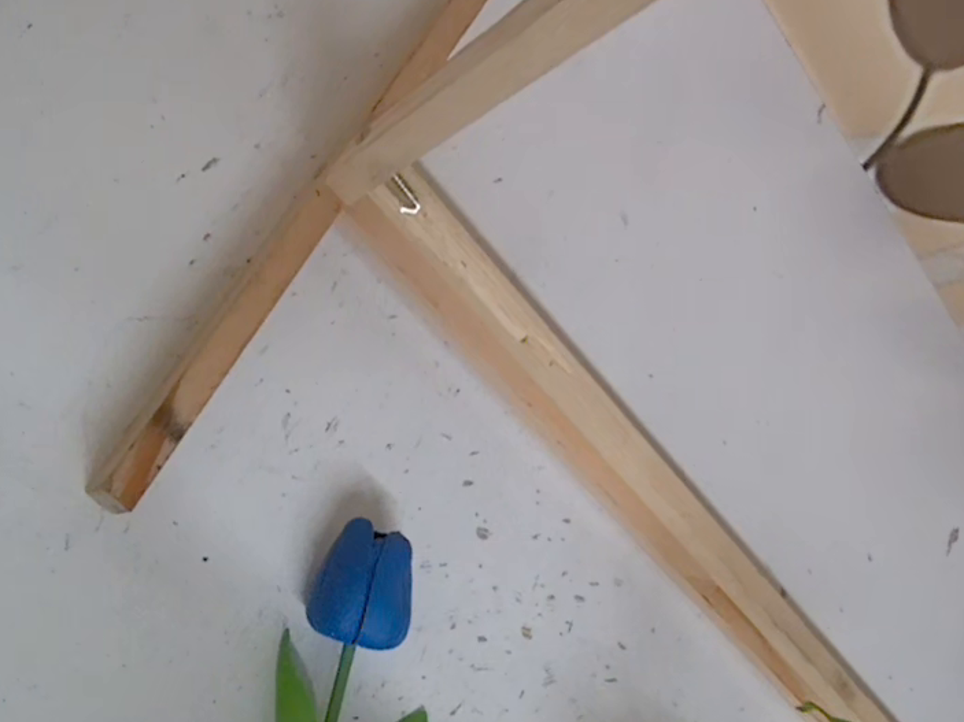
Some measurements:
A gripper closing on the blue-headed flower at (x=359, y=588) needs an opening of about 1.3in.
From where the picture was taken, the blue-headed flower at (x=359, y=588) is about 12.3in away.
